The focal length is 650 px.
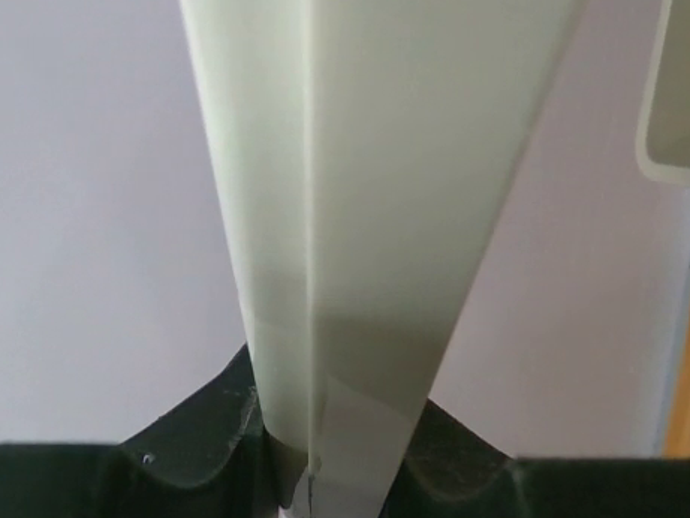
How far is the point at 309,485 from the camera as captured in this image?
9.4 centimetres

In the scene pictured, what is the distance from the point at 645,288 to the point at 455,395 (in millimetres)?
207

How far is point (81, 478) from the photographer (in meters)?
0.03

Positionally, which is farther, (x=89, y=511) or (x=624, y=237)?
(x=624, y=237)

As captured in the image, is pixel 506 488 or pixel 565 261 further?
pixel 565 261

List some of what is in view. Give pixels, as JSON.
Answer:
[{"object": "lid", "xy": [400, 119]}]

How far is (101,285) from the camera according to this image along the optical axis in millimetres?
561

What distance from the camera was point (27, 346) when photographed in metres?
0.56

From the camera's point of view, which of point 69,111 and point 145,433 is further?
point 69,111

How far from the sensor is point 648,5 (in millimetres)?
572

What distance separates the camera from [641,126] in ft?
1.44

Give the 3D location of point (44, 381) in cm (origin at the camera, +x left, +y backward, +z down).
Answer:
(27.0, -56.9, 10.9)

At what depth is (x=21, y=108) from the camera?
0.53 meters

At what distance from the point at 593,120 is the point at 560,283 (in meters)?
0.15

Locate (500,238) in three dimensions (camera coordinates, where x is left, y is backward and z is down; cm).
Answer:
(-14.1, -59.4, -1.8)

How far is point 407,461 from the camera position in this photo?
0.252 ft

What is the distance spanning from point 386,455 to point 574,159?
0.56 m
